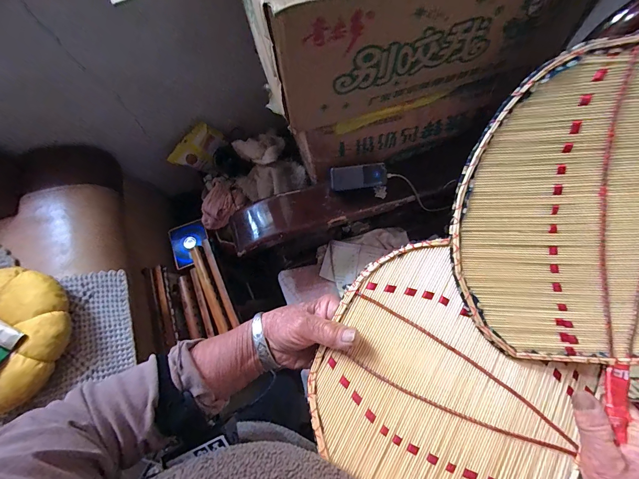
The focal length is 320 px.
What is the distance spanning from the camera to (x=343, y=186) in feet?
2.36

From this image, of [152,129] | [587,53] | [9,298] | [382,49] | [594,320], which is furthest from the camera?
[152,129]

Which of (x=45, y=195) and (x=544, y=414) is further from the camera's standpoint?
(x=45, y=195)

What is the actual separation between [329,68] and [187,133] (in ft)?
2.06

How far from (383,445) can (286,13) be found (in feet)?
1.62

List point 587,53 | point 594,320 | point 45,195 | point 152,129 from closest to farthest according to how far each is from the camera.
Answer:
point 587,53 < point 594,320 < point 45,195 < point 152,129

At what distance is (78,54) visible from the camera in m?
0.74

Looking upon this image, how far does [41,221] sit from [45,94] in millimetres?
359

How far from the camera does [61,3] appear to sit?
622mm

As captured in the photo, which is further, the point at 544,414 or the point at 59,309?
the point at 59,309

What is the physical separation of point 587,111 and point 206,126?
0.91m

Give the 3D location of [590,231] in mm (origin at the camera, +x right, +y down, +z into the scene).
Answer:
(231, -7, 270)

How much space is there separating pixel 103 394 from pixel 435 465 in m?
0.29

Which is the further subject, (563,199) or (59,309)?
(59,309)

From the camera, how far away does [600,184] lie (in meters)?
0.27

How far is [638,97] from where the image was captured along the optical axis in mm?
247

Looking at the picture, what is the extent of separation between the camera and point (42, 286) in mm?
660

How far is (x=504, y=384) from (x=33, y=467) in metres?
0.35

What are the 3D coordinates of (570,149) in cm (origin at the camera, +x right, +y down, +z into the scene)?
(20.6, -7.4, 26.1)

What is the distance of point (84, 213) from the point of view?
0.83 metres

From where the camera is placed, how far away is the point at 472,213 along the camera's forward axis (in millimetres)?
274

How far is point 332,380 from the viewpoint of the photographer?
0.30 m

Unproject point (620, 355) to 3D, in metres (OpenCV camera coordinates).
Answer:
(0.258, 0.099, 0.272)
